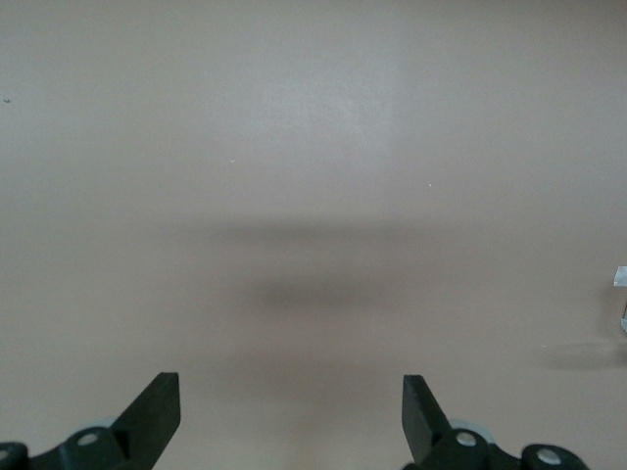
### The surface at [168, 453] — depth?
633 millimeters

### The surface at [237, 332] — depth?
583 millimeters

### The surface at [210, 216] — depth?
545 millimeters

